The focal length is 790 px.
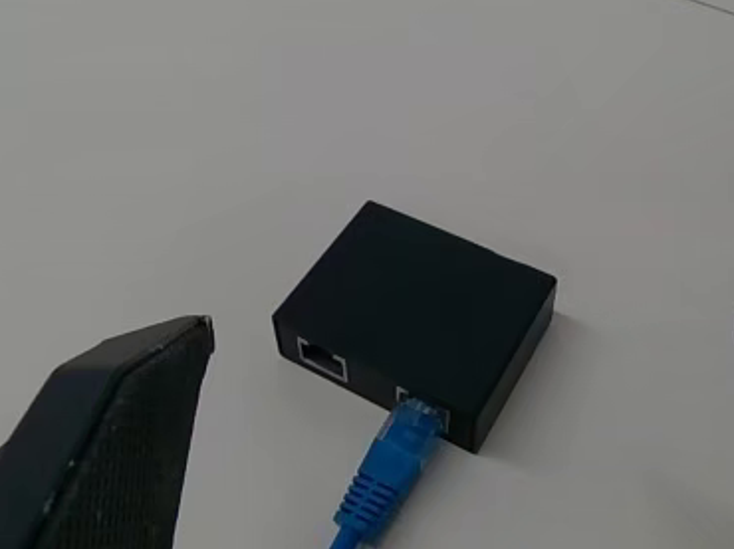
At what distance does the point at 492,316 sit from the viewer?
174 mm

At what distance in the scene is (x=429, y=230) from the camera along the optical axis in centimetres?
19.0

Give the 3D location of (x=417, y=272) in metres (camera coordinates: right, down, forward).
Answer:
(0.012, 0.000, 0.183)

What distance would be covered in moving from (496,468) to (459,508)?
0.013 meters

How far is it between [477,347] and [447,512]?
1.39 inches

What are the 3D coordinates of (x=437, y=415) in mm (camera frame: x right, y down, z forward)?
(15, 30, 165)

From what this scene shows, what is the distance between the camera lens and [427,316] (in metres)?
0.175

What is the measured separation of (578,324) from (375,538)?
0.074 meters

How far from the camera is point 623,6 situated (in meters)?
0.297

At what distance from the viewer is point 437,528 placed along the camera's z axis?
0.163 meters

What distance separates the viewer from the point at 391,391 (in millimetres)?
172

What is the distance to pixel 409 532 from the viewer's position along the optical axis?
16.3 cm

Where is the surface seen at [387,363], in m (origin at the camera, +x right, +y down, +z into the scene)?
(0.005, 0.019, 0.169)

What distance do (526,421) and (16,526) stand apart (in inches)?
5.30

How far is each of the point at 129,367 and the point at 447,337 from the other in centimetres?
10.1

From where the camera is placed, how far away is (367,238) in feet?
0.625

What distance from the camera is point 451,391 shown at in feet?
0.533

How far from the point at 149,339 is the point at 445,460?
0.325ft
